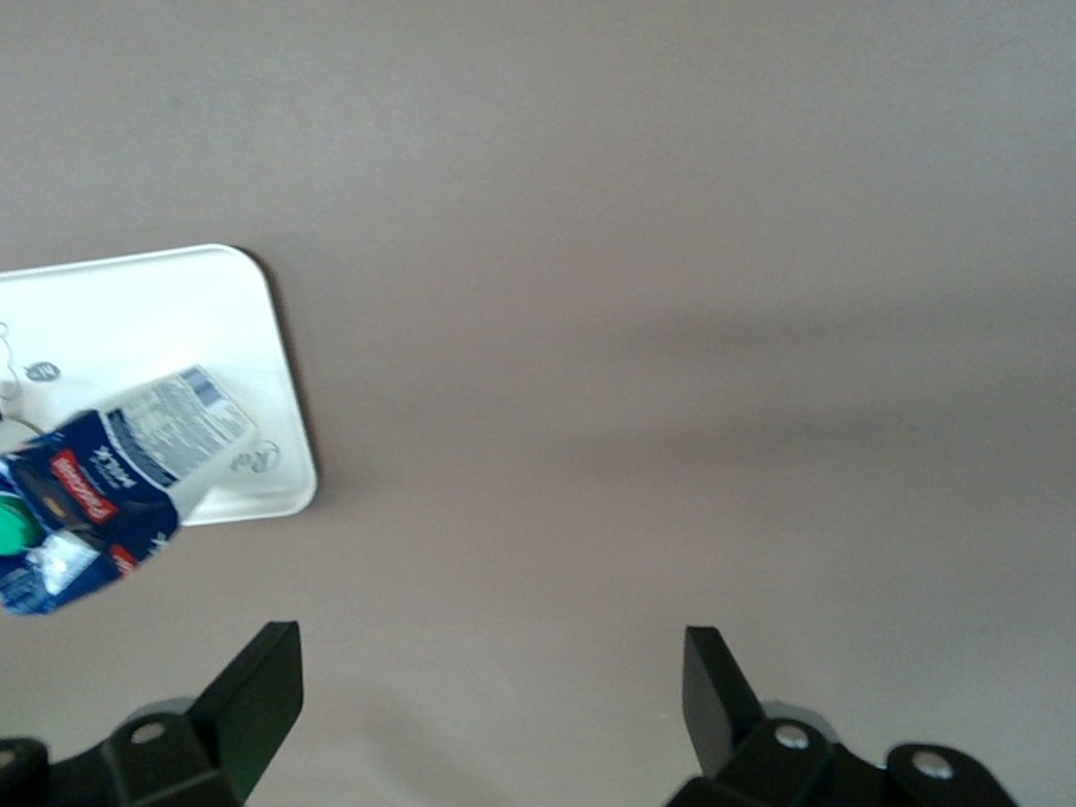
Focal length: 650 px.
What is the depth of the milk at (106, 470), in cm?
39.9
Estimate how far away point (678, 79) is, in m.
0.43
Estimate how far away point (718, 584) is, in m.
0.56
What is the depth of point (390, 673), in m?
0.60
